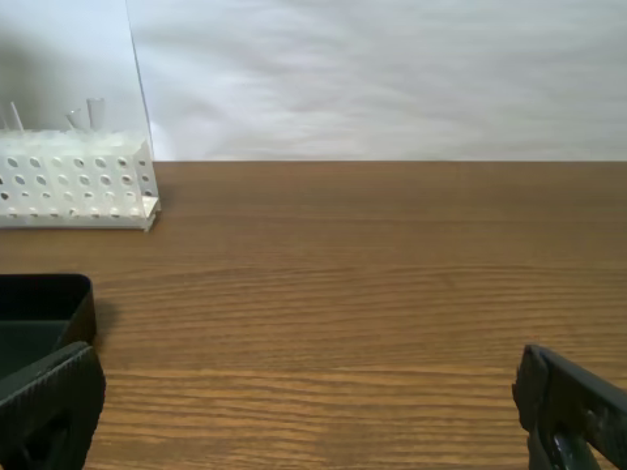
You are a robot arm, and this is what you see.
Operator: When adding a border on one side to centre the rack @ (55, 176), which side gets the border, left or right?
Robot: left
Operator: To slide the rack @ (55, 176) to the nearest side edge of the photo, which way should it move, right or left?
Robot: left
